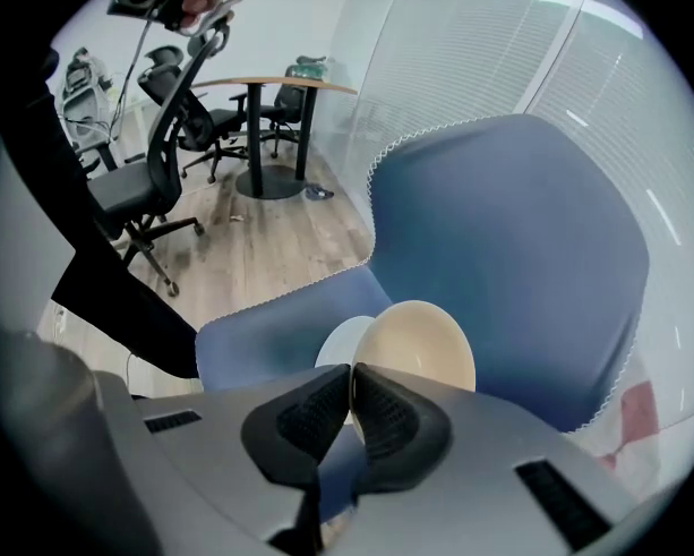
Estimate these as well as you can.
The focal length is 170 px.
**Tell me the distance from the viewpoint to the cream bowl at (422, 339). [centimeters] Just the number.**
14.2

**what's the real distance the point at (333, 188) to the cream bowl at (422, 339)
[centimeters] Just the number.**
150.7

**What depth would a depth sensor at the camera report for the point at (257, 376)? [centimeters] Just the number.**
23.4

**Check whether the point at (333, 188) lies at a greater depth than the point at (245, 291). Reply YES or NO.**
YES

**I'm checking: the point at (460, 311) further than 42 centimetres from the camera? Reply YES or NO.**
NO

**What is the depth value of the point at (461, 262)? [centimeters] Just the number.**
21.8

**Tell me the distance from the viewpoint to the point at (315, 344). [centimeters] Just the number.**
28.5

